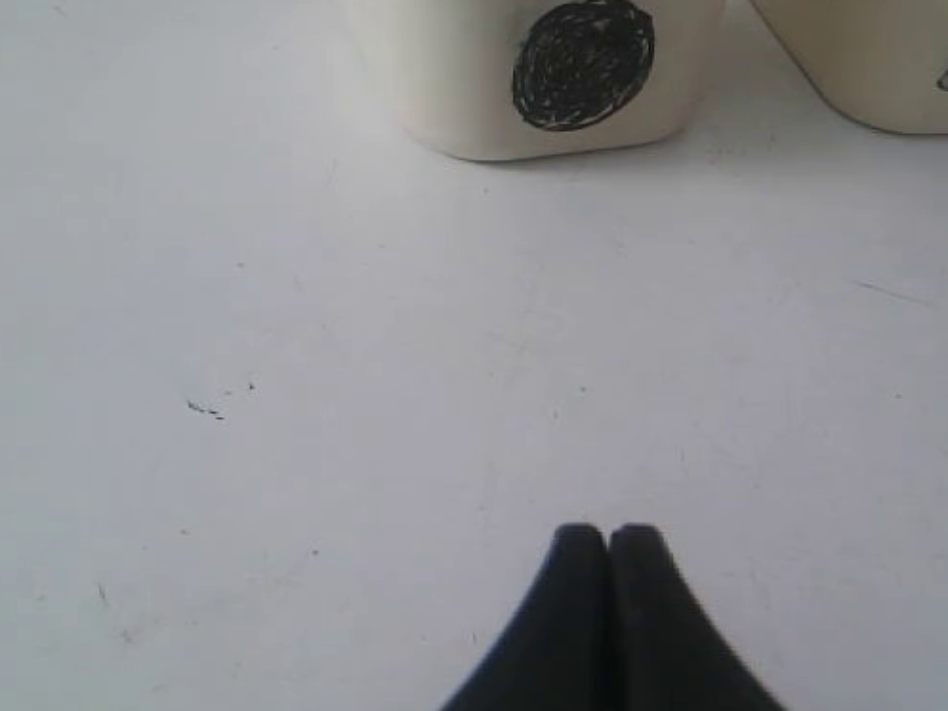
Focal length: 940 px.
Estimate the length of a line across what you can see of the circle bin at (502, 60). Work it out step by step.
True size ≈ 18.3 cm
Edge pixels: (359, 43), (710, 43)
Apparent size = 710 − 359 = 351 px
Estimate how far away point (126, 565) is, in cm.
28.0
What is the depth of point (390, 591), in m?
0.28
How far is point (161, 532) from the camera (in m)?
0.29
